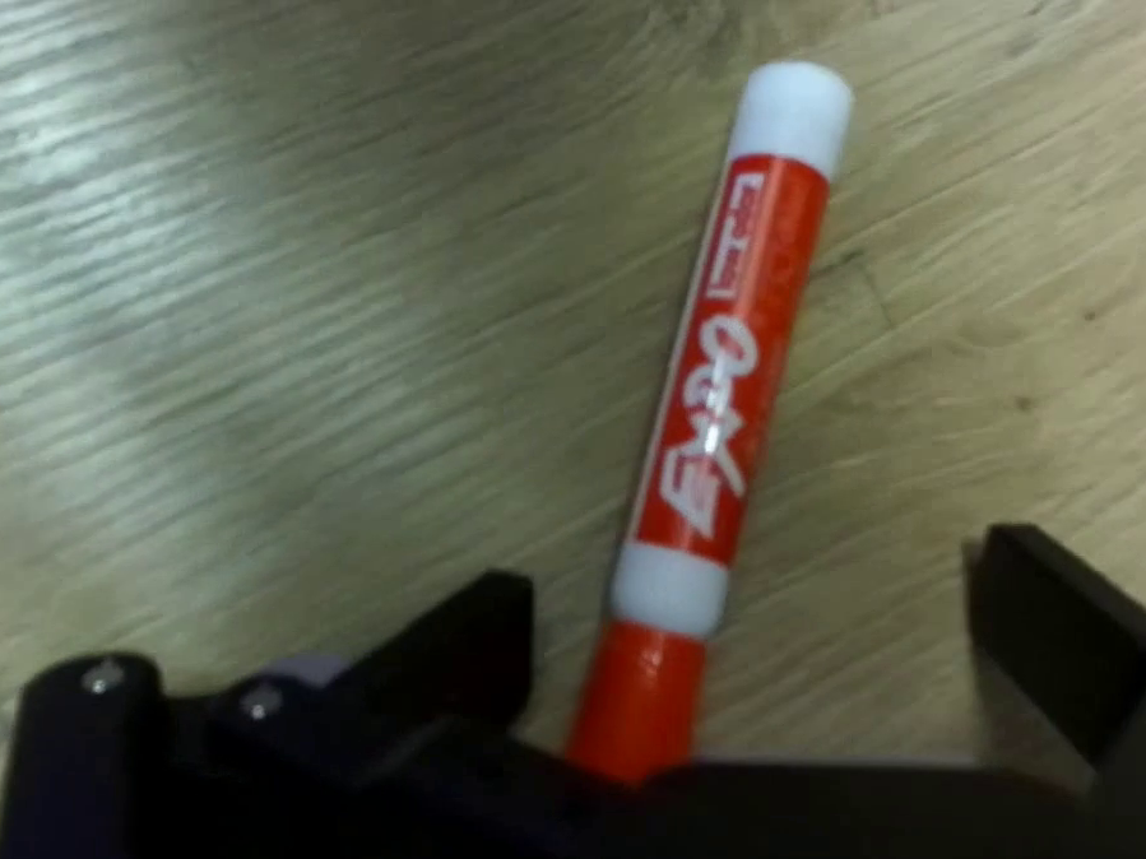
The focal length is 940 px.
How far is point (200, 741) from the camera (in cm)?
9.9
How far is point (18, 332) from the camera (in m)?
0.14
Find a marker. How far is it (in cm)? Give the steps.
Position in the image: (715, 409)
Edges: (660, 407), (767, 436)
Size in the image = √((767 - 660)² + (436 - 407)²) = 111 px
Real size ≈ 1.7 cm
Distance from the camera = focal length · real size / size in the image = 940 · 1.7 / 111 = 14.4 cm
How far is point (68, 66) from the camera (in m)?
0.14
